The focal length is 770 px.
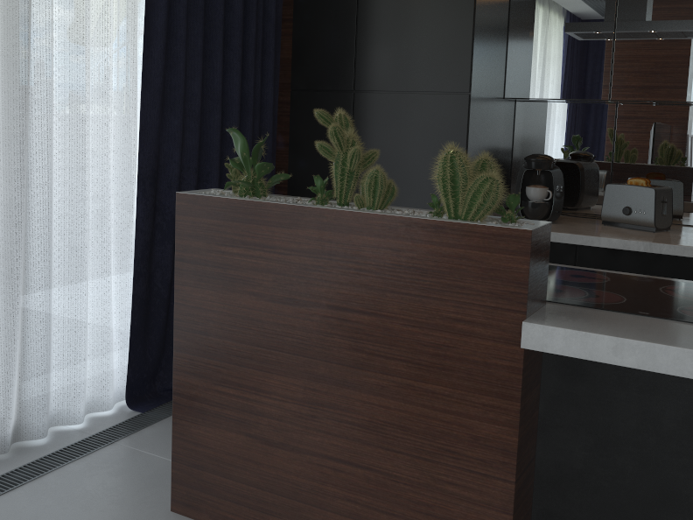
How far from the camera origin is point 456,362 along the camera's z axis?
186cm

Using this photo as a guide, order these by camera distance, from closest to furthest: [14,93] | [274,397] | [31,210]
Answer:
[274,397], [14,93], [31,210]

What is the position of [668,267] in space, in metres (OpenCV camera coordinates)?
(1.26, 0.03, 3.03)

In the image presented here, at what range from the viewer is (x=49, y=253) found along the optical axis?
273 centimetres

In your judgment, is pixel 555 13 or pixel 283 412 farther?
pixel 555 13

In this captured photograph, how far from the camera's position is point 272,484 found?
218 cm

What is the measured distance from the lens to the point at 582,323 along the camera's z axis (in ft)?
5.72

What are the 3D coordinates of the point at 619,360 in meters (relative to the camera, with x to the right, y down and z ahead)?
(0.57, 0.21, 1.65)

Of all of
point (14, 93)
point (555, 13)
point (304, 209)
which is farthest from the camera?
point (555, 13)

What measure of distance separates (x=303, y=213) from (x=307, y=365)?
0.40 meters

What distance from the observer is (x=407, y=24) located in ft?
11.2

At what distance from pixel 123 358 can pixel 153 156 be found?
83 centimetres

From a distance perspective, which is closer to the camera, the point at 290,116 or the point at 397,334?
the point at 397,334

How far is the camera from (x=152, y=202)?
308 centimetres

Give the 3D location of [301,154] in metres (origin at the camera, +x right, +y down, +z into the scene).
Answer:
(-0.22, -0.52, 3.77)

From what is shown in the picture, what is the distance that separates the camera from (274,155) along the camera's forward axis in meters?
3.84

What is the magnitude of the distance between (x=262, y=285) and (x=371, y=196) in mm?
400

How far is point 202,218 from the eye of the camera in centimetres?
218

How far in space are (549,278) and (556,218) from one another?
51.8 inches

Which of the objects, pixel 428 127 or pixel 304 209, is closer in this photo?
pixel 304 209

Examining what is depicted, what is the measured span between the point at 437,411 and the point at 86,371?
1600mm

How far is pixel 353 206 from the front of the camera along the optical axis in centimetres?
204

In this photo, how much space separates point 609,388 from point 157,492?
1437 millimetres
